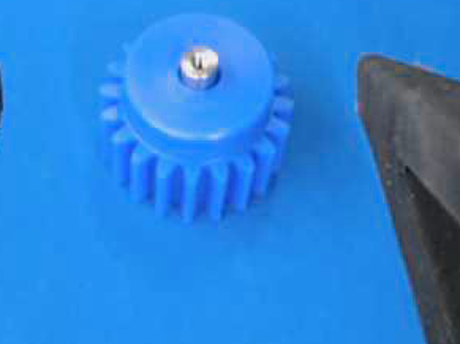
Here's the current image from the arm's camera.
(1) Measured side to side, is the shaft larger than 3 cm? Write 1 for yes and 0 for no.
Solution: 0
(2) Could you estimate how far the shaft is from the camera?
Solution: 33.1 cm
